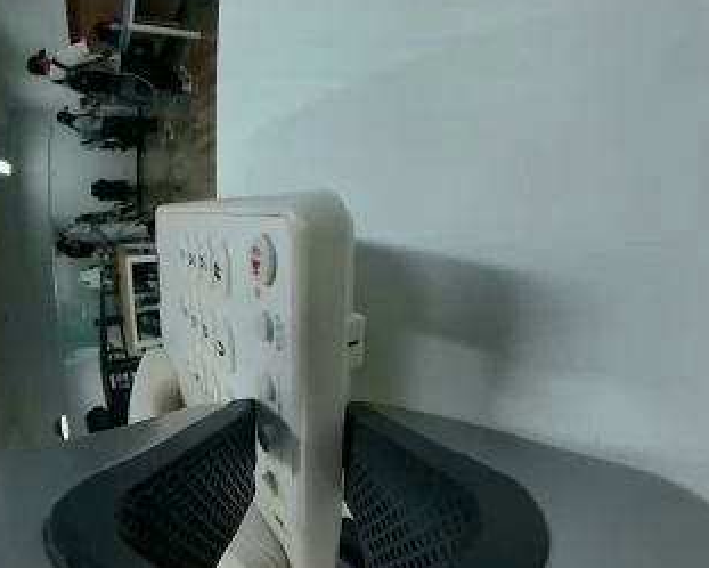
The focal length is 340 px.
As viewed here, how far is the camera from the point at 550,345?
0.11 metres

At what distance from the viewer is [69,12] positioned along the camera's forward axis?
2.11m

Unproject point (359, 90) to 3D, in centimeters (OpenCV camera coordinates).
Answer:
(0.5, -9.6, 15.6)

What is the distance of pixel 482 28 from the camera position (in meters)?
0.10

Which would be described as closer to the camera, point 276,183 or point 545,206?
point 545,206

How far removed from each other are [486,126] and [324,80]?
0.10 m

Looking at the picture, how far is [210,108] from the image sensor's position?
2.28m

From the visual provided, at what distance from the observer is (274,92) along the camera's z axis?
0.21 m

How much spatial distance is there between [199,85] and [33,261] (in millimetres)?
5441

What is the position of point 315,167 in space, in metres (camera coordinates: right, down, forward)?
(-0.022, -0.067, 0.191)

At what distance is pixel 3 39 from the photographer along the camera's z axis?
2.05 m

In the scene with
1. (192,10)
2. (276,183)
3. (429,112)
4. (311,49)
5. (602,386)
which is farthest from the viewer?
(192,10)

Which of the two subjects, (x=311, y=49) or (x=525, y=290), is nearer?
(x=525, y=290)

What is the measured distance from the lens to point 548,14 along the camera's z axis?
0.09 metres

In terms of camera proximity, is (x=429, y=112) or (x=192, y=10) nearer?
(x=429, y=112)

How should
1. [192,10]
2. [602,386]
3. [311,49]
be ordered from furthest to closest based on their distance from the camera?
[192,10] > [311,49] > [602,386]

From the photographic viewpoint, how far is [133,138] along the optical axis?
4.85m

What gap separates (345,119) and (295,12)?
9.7 cm

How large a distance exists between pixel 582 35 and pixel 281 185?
186 mm

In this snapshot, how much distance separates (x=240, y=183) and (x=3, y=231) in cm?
728.7

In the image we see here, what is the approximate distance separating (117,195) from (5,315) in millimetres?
3064

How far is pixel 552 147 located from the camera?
0.329ft

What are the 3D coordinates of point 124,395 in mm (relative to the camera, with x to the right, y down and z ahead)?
(-1356, 727, 1784)
